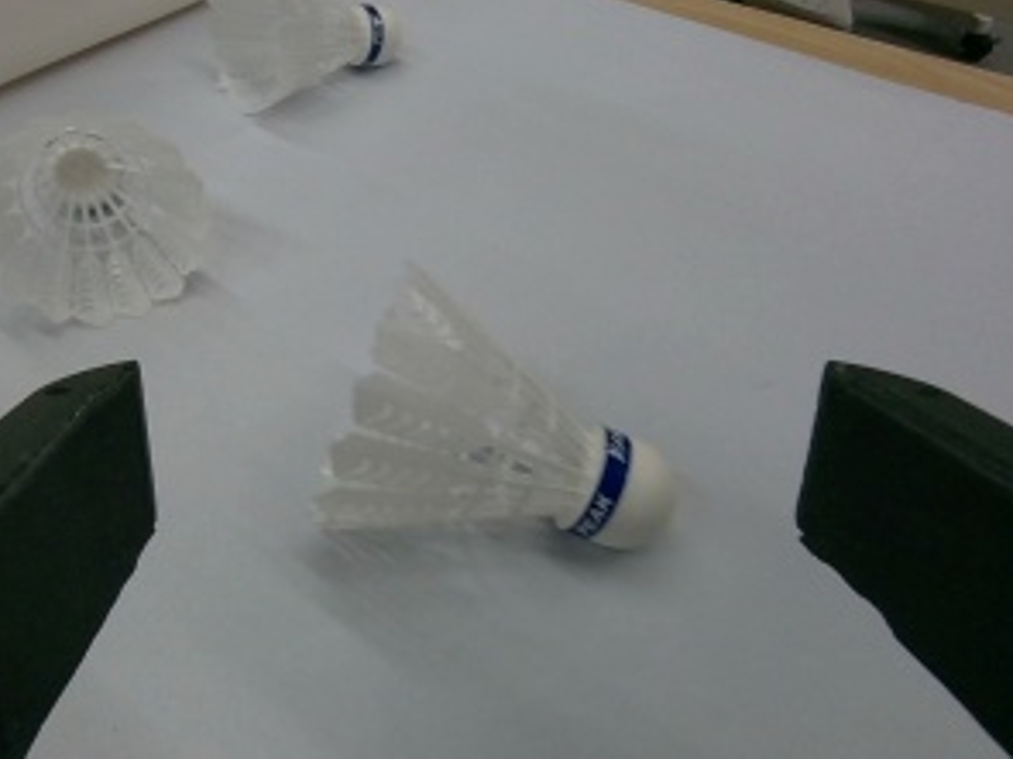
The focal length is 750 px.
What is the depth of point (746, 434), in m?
0.200
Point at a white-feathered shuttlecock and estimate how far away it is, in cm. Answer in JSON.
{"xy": [87, 224], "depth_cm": 22.8}
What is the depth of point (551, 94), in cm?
32.8
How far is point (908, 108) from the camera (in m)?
0.324
